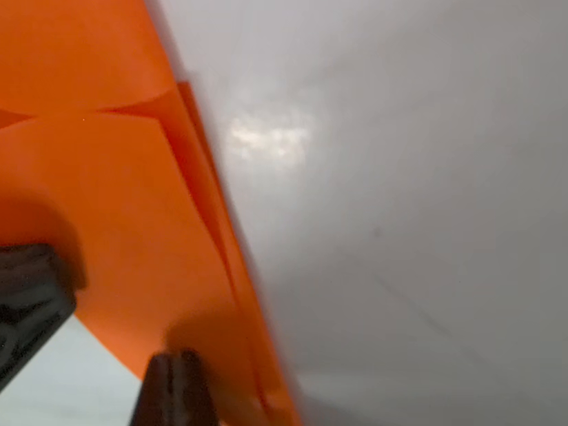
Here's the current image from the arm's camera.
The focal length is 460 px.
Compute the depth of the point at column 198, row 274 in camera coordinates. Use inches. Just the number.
3.3
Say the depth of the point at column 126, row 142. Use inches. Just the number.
2.9
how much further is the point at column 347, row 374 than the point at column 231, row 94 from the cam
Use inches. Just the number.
0.8
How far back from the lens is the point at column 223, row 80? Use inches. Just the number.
2.5
